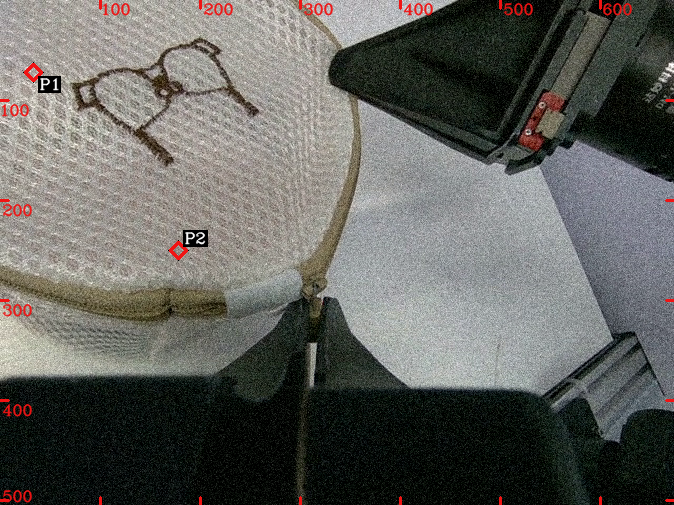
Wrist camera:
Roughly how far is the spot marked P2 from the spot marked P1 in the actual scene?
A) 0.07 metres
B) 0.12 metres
A
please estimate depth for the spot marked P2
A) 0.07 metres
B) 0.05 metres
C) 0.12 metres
C
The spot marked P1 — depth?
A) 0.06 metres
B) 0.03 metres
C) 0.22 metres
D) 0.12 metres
D
